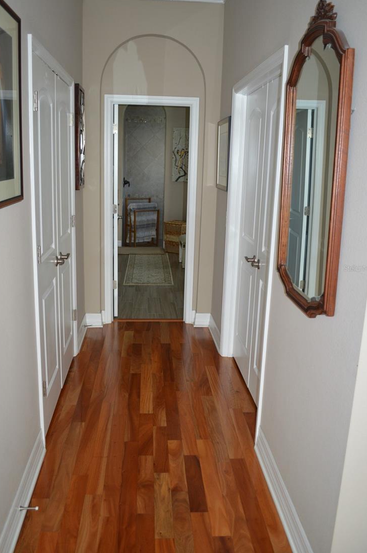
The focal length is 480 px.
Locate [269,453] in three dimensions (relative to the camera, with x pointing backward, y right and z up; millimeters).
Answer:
(-2517, 452, -924)

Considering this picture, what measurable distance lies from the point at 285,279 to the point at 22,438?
56.3 inches

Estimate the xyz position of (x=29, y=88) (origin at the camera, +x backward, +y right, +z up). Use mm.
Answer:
(-2254, -737, 898)

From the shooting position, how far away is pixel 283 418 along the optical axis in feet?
7.59

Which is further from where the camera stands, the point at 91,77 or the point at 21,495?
the point at 91,77

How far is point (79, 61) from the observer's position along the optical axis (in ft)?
12.9

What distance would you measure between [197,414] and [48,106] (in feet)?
6.92

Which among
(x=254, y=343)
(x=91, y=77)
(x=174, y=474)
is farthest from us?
(x=91, y=77)

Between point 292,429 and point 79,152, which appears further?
point 79,152

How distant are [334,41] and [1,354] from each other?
1.69 m

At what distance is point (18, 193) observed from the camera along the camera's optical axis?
6.80 feet

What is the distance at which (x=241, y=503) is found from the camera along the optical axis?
2328 millimetres

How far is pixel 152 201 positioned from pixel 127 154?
3.12ft

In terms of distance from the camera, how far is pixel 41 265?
2600 mm

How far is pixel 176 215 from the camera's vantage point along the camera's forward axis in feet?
29.1

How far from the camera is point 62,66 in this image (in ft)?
10.3

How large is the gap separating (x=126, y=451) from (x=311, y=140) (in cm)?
190

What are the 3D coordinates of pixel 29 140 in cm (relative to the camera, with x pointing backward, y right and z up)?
(-227, -74, 65)

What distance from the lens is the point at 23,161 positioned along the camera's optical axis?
87.1 inches

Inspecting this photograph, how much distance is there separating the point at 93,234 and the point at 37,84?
2.15 metres

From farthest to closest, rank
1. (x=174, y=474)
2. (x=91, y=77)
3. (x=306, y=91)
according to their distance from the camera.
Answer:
(x=91, y=77)
(x=174, y=474)
(x=306, y=91)

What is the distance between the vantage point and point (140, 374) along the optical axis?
3.65 metres

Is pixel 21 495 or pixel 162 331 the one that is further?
pixel 162 331
